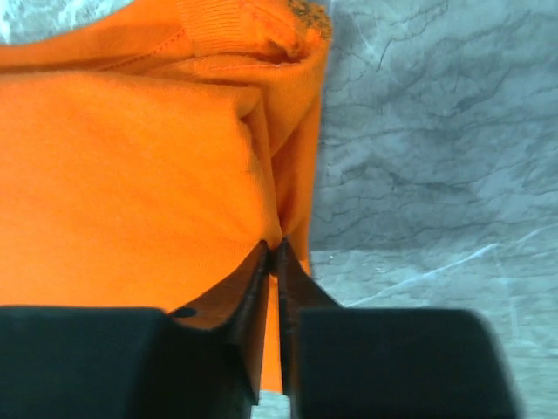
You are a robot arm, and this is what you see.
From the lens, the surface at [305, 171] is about 123 mm away.
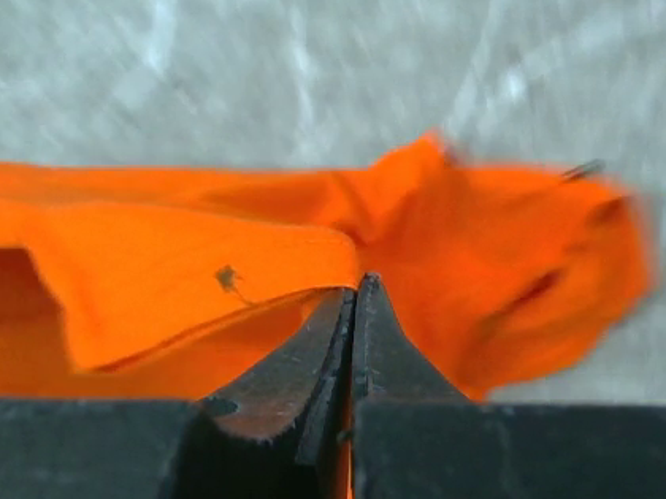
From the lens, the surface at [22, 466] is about 34 mm away.
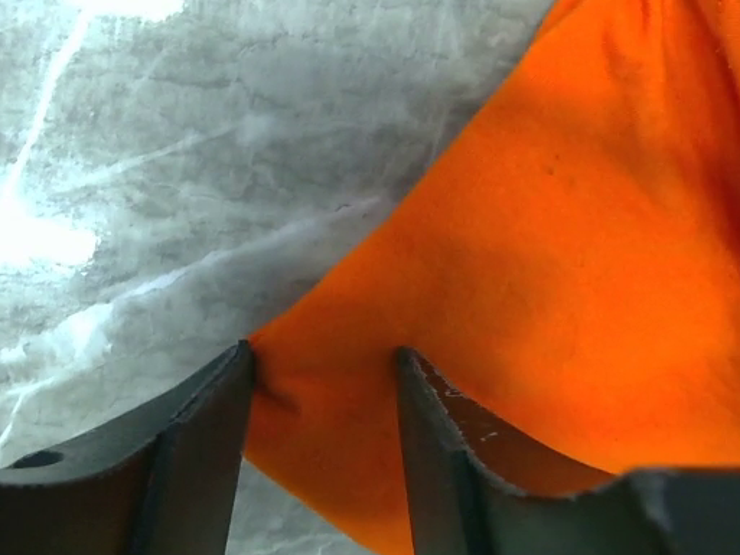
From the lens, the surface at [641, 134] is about 158 mm away.
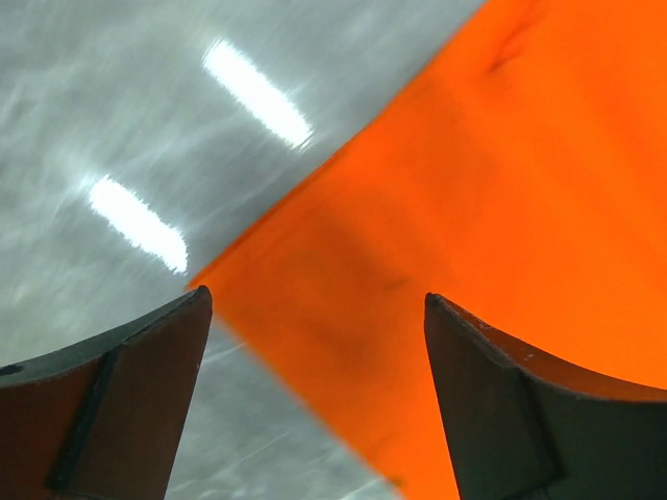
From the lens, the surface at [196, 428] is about 228 mm away.
